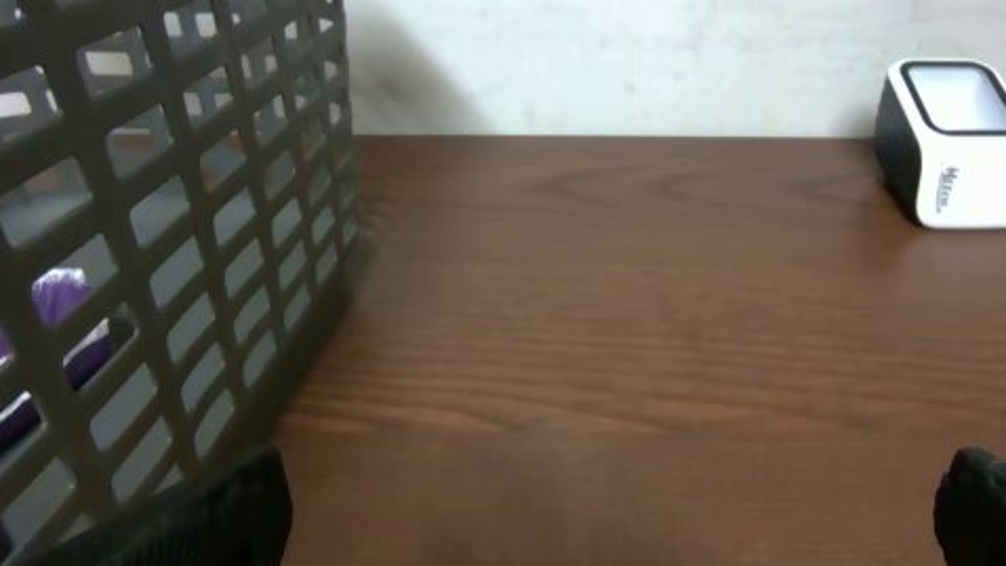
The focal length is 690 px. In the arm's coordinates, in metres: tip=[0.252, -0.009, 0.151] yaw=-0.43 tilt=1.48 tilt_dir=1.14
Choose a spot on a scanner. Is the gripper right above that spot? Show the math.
Scanner: at (964, 144)
Going straight down, the gripper lands: below the picture
Offset right in the picture ≈ 0.241 m
Offset up in the picture ≈ 0.361 m
Picture right, in the arm's axes = (cos(yaw), sin(yaw)) = (cos(-0.43), sin(-0.43)) = (0.909, -0.417)
Picture up, in the arm's axes = (-sin(yaw), cos(yaw)) = (0.417, 0.909)
Move = offset right · picture right + offset up · picture up = 0.241 · (0.909, -0.417) + 0.361 · (0.417, 0.909) = (0.370, 0.228) m
New position = tip + move = (0.252, -0.009) + (0.370, 0.228) = (0.622, 0.219) m
Length of the move = √(0.370² + 0.228²) = 0.435 m
Lined up (within 0.02 m)? 0.435 ≥ 0.02, so no
